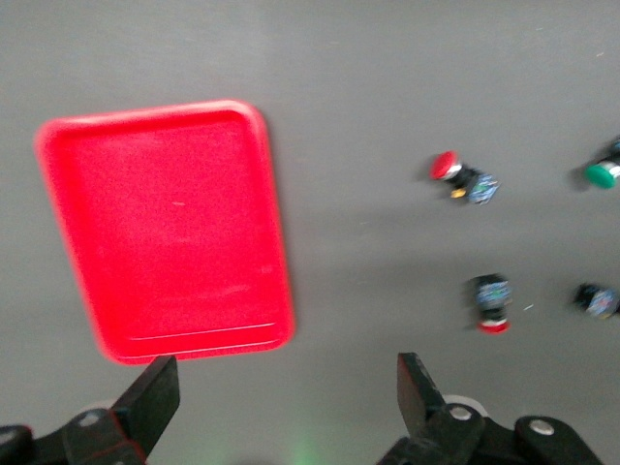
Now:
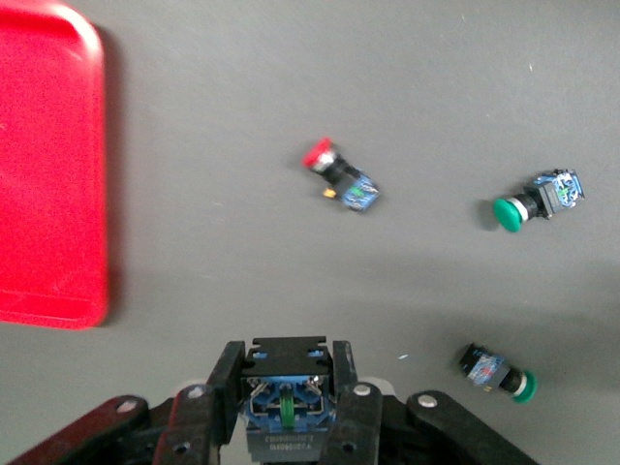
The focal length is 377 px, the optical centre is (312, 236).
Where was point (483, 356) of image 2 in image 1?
[598, 292]
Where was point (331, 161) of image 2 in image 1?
[458, 169]
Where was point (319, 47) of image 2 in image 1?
[428, 81]
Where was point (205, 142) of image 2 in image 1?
[348, 176]
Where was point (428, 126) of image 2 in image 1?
[523, 121]
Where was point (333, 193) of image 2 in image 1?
[461, 193]
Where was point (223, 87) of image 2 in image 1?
[356, 130]
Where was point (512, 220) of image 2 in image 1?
[606, 179]
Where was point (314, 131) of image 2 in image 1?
[433, 147]
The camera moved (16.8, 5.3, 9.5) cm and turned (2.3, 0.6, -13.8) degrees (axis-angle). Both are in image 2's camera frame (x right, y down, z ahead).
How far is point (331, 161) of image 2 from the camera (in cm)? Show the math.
Match in image 1: (458, 169)
Lens distortion: small
With the camera's turn undone = (458, 169) rotated by (-2.3, -0.6, 13.8) degrees = (463, 220)
Parallax in x = 463 - 331 = 132 px
Pixels from centre = 463 - 312 = 151 px
Depth = (focal length · move right - pixels from centre · move ahead) / parallax = (377 · 16.8 - 151 · 9.5) / 132 = (6333.6 - 1434.5) / 132 = 4899.1 / 132 = 37.1 cm
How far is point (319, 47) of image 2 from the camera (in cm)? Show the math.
Match in image 1: (428, 81)
Lens distortion: small
With the camera's turn undone = (428, 81) rotated by (-2.3, -0.6, 13.8) degrees = (453, 130)
Parallax in x = 453 - 319 = 134 px
Pixels from centre = 453 - 312 = 141 px
Depth = (focal length · move right - pixels from centre · move ahead) / parallax = (377 · 16.8 - 141 · 9.5) / 134 = (6333.6 - 1339.5) / 134 = 4994.1 / 134 = 37.3 cm
